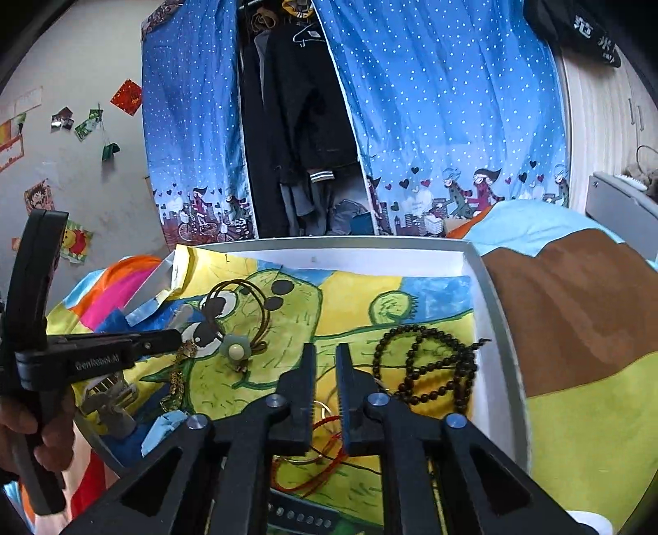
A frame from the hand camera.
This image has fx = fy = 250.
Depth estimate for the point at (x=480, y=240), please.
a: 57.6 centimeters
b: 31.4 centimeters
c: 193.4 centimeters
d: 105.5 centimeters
b
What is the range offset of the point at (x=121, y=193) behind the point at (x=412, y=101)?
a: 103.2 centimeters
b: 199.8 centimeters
a
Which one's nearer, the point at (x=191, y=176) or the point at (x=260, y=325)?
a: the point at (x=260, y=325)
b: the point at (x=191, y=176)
a
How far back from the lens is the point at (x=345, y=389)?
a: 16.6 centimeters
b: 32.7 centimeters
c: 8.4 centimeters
c
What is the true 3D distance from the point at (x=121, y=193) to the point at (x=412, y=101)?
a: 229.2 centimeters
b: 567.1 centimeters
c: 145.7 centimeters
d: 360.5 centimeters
a
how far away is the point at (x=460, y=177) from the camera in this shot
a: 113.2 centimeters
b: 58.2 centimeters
b
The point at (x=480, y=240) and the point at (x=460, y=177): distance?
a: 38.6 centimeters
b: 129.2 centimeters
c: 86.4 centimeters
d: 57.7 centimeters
a
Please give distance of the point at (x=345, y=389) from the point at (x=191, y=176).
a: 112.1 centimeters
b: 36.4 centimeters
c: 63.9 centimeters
a
